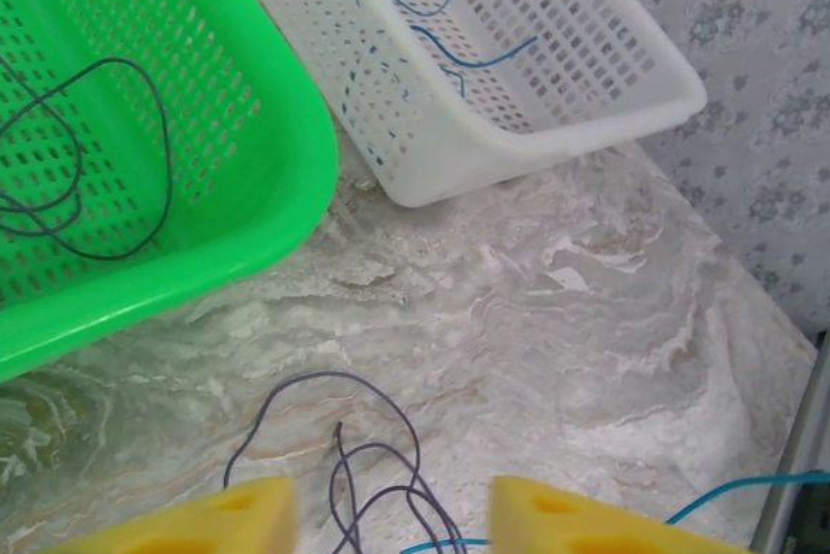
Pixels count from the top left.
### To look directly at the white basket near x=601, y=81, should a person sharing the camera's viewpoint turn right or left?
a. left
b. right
b

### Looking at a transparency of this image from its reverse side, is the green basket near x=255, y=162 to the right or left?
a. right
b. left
a

